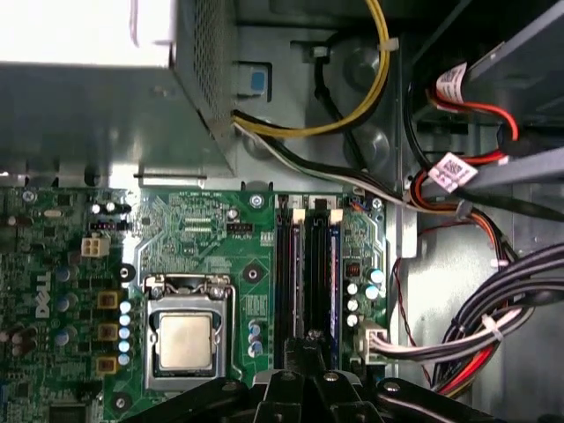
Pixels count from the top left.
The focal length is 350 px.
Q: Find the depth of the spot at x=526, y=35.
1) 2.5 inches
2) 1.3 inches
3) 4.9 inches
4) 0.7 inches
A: 3
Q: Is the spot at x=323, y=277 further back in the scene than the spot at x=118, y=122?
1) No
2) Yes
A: 2
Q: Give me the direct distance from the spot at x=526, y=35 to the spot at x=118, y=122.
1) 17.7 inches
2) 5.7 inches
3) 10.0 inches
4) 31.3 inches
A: 2
